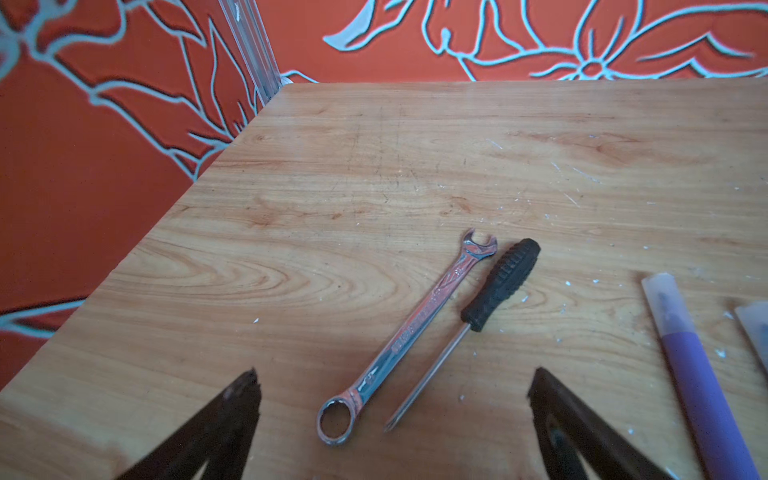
1. I need to know whether the black-handled screwdriver at <482, 307> is less than 1.6 in from the hand's fingertips.
[A] Yes
[B] No
[B] No
2. Tell me whether the steel wrench at <411, 336> is left or right of the end effector.
[A] right
[B] left
[A] right
3. Looking at the image, is the purple pen at <706, 399> situated on the gripper's left or right?
[A] right
[B] left
[A] right
4. Which side of the fingers is the translucent pen cap at <667, 303> on, and how far over?
[A] right by 7 in
[B] left by 7 in
[A] right by 7 in
